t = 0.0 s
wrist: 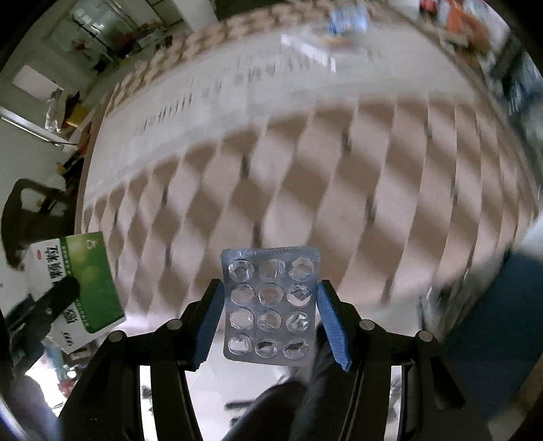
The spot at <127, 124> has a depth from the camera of 32.5 centimeters.
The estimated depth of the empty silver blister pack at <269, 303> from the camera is 11.5 centimeters.
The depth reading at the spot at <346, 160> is 21.0 centimeters.
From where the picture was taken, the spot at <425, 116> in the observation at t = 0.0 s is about 19.5 centimeters away.
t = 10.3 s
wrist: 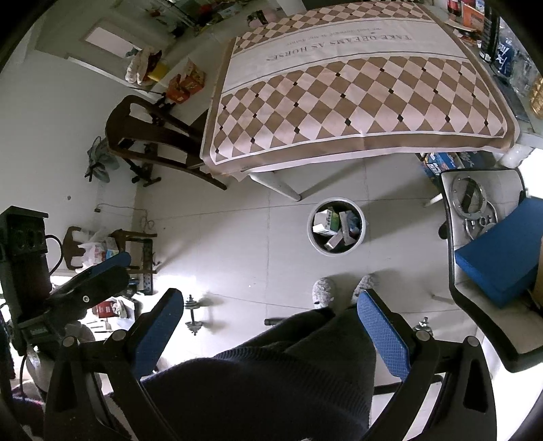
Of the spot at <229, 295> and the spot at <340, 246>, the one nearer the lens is the spot at <340, 246>.
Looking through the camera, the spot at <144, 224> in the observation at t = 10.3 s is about 207.2 centimeters away.
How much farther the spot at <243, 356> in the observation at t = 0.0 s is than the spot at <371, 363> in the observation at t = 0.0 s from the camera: 5.5 centimeters.
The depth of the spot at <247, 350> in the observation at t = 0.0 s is 11.0 centimeters.
